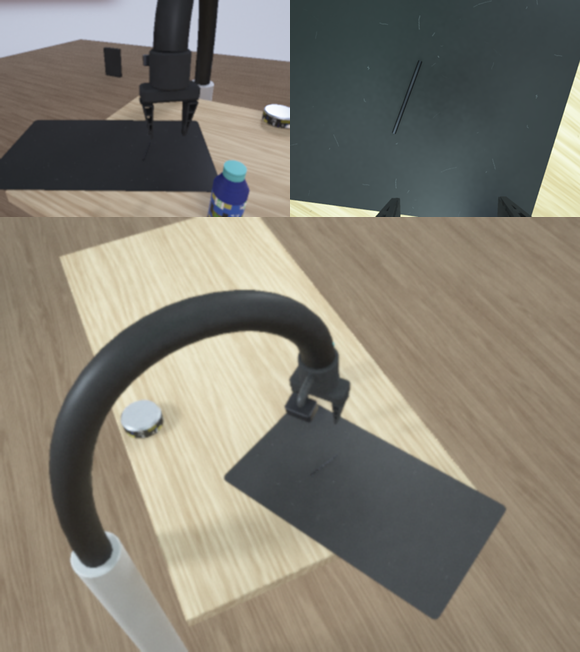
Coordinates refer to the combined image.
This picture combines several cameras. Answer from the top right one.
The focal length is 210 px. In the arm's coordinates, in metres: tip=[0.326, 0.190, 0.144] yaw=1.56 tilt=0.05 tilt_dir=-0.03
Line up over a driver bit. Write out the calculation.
Driver bit: pixel (407, 96)
Where the gripper would land: (443, 154)
Gap right in the picture ≈ -0.033 m
Gap up in the picture ≈ 0.058 m
Picture right, in the arm's axes = (cos(yaw), sin(yaw)) = (cos(1.56), sin(1.56)) = (0.011, 1.000)
Picture up, in the arm's axes = (-sin(yaw), cos(yaw)) = (-1.000, 0.011)
Move = gap right × picture right + gap up × picture up = -0.033 × (0.011, 1.000) + 0.058 × (-1.000, 0.011) = (-0.058, -0.032) m
Goal = tip + move = (0.326, 0.190) + (-0.058, -0.032) = (0.268, 0.158) m
Length of the move = √((-0.058)² + (-0.032)²) = 0.066 m
Already lined up (within 0.02 m)? 0.066 ≥ 0.02, so no
